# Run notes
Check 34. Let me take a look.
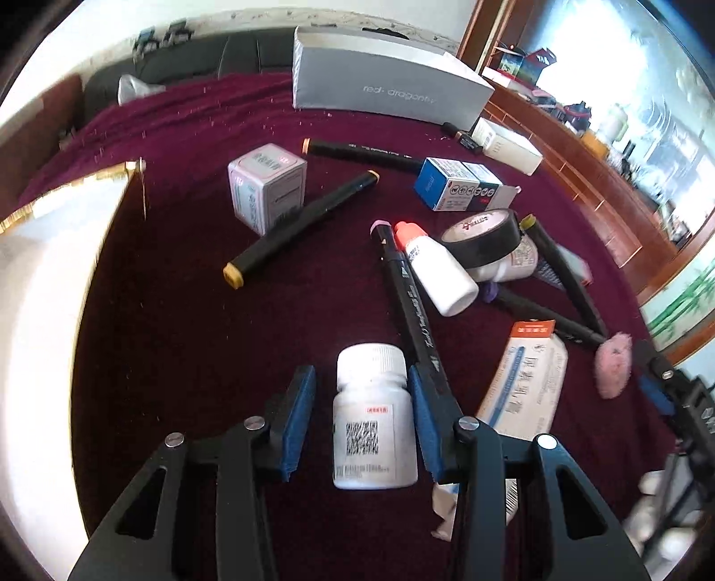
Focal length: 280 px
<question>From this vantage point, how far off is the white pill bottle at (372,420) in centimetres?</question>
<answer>8.9</answer>
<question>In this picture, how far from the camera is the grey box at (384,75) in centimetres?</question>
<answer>26.0</answer>
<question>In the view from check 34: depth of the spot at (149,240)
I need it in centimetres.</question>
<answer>14.6</answer>
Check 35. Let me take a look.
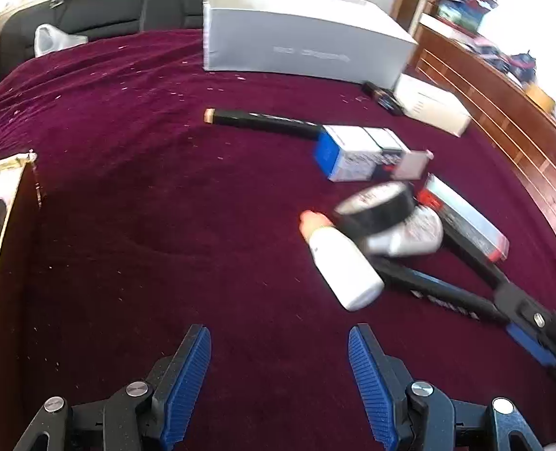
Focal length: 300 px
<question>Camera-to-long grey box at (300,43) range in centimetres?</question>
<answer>32.9</answer>
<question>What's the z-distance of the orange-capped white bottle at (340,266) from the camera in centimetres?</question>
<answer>16.1</answer>
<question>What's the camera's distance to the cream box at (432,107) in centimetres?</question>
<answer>35.1</answer>
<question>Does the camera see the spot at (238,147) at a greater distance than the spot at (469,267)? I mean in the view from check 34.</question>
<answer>Yep.</answer>
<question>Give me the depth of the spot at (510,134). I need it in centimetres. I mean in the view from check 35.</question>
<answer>70.2</answer>
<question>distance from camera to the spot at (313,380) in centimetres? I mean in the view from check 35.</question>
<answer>14.1</answer>
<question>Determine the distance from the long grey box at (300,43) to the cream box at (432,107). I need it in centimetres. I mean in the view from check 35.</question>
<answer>19.6</answer>
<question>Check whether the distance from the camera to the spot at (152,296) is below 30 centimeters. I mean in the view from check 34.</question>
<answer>Yep.</answer>
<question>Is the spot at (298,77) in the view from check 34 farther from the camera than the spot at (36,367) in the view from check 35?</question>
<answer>Yep.</answer>
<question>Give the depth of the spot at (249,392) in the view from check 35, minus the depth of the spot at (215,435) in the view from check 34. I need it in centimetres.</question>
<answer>3.1</answer>
